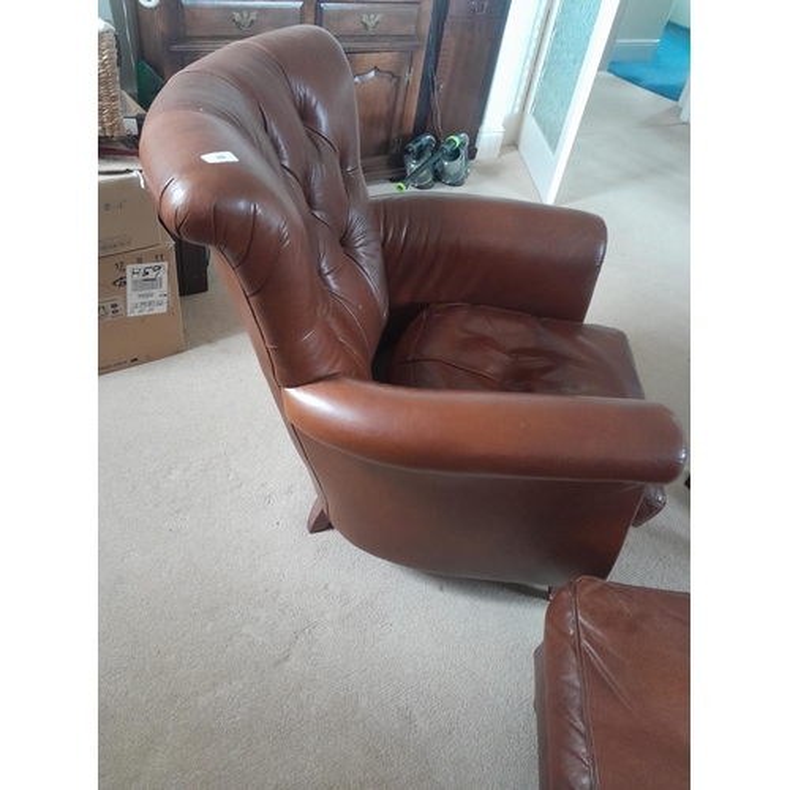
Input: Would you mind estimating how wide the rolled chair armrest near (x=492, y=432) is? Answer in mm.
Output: Best guess: 123 millimeters.
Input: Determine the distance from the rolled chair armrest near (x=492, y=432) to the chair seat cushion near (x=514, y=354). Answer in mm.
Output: roughly 435 millimeters
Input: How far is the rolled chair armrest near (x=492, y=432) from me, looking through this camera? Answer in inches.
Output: It's roughly 55.3 inches from the lens.
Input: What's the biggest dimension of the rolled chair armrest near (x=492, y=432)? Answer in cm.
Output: It's about 62.0 centimeters long.
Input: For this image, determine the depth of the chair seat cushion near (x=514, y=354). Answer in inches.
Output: Somewhere near 71.2 inches.
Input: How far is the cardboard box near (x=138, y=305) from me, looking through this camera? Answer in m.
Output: The depth is 2.068 meters.
